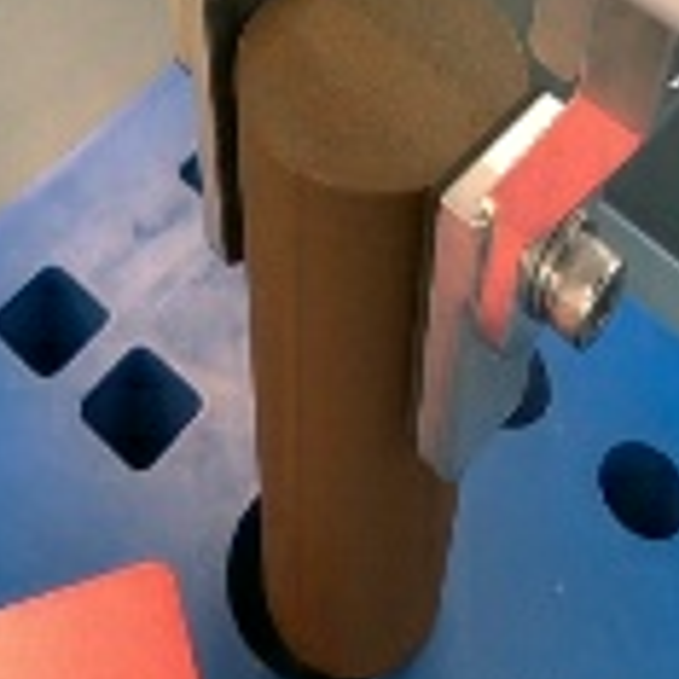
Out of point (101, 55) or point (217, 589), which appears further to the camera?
point (101, 55)

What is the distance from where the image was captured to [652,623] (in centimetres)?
20.2

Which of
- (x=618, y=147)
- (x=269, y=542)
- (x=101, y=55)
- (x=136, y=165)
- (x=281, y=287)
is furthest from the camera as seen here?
(x=101, y=55)

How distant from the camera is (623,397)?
9.32 inches

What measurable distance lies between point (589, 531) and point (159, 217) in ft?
0.426

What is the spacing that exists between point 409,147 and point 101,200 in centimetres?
15.3

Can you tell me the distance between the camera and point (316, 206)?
12.0cm

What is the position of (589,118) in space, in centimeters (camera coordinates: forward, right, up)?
(11.2, 3.0, 2.0)

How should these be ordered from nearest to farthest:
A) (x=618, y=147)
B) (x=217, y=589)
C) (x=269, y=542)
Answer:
(x=618, y=147)
(x=269, y=542)
(x=217, y=589)

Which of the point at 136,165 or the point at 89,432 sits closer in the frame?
the point at 89,432

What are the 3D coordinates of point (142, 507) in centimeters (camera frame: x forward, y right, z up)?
(20.4, -4.5, -2.9)

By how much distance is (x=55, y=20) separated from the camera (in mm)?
378

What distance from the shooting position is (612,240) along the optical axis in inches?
13.54

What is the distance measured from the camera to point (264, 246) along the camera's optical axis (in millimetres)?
131

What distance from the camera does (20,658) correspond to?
12.9 cm

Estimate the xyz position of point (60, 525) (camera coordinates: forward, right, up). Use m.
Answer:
(0.199, -0.062, -0.031)

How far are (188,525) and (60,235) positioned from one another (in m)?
0.079

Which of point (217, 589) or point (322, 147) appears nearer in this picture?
point (322, 147)

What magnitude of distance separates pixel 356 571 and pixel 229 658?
0.039m

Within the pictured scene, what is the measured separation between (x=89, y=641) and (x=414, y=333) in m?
0.059

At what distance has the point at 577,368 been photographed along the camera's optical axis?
0.788 feet

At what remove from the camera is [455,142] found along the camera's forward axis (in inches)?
4.85

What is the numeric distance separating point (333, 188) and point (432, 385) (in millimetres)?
27
